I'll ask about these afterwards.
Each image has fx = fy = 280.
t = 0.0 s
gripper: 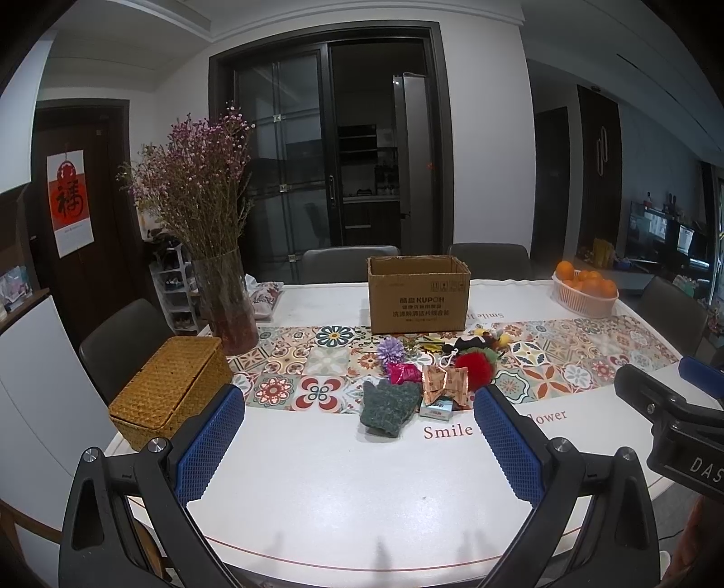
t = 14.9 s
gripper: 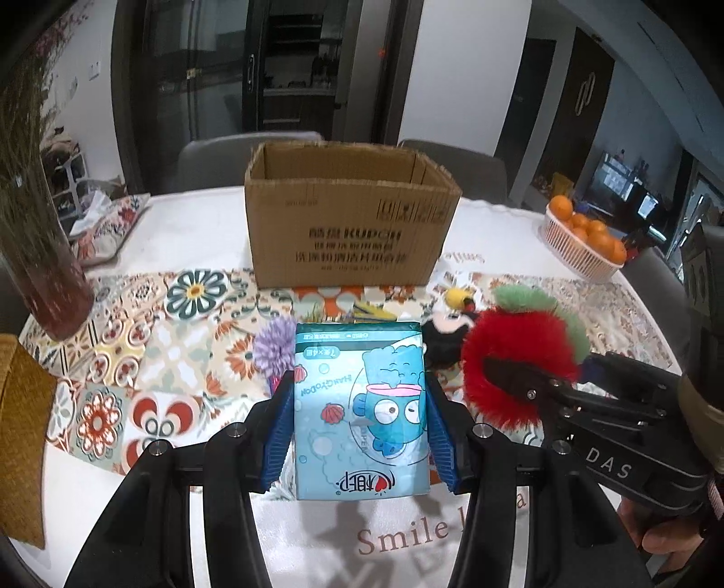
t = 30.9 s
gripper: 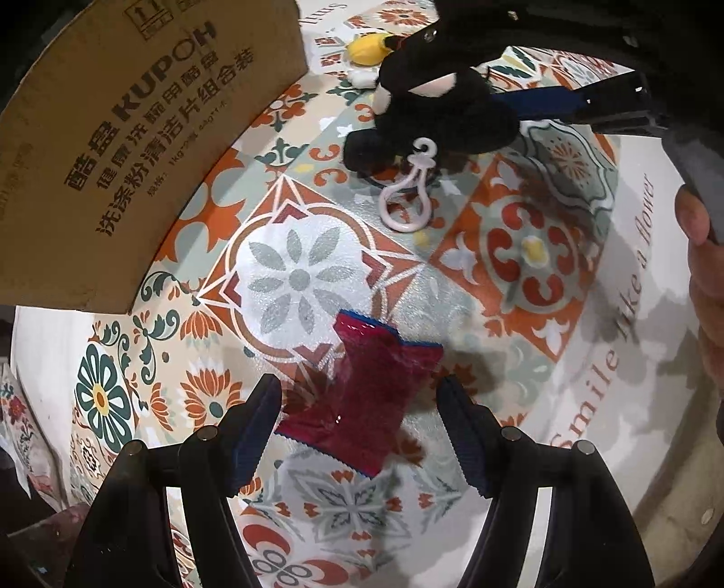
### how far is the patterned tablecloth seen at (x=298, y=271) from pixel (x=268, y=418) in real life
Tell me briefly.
About 7.8cm, straight-line.

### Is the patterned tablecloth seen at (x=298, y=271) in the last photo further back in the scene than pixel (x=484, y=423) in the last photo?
Yes

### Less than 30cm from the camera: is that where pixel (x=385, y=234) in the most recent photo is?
Yes

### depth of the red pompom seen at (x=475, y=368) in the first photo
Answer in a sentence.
The camera is 46.0cm from the red pompom seen at (x=475, y=368) in the first photo.

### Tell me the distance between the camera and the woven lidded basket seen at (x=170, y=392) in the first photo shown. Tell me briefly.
Depth: 37.3cm.

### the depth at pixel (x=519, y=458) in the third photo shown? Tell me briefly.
About 6.3cm.

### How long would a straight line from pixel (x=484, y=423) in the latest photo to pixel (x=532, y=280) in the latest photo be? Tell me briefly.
9.6cm

